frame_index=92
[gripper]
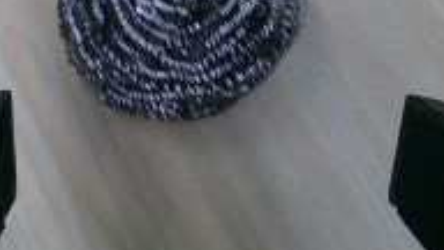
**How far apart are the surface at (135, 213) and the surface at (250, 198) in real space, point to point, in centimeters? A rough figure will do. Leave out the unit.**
3

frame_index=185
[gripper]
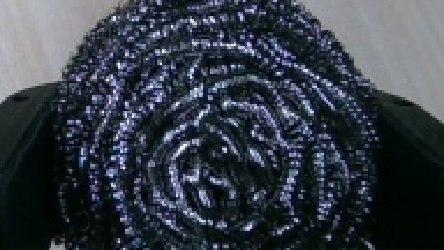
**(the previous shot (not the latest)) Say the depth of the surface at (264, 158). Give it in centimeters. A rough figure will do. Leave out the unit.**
15

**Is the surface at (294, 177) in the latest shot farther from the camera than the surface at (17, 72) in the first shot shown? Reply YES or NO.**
NO

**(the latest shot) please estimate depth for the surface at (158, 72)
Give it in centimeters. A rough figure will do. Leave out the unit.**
7

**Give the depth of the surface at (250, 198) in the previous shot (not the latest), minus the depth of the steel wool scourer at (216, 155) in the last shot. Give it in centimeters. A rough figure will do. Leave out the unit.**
8

